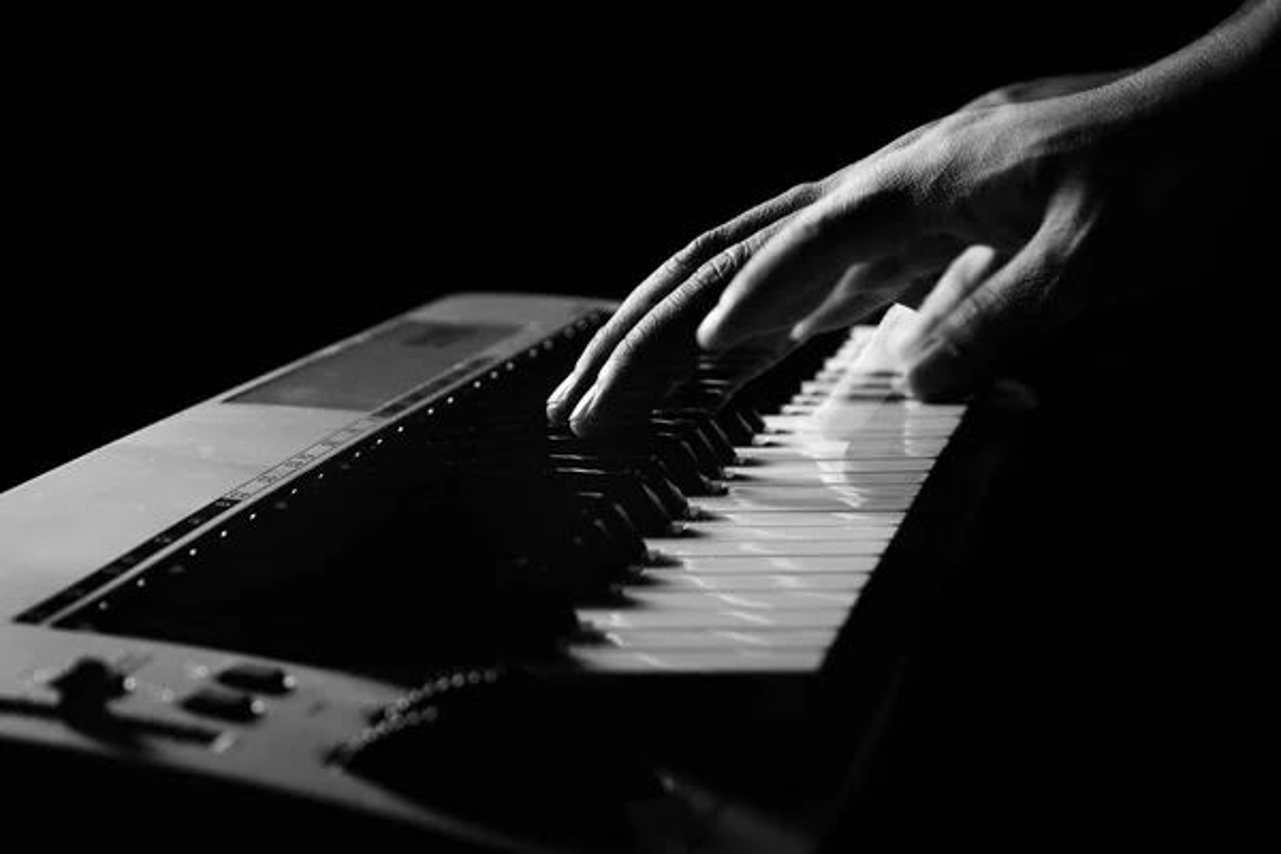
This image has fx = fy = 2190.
The piano key at pixel 712,618 lies at roughly 93.8 cm from the camera.
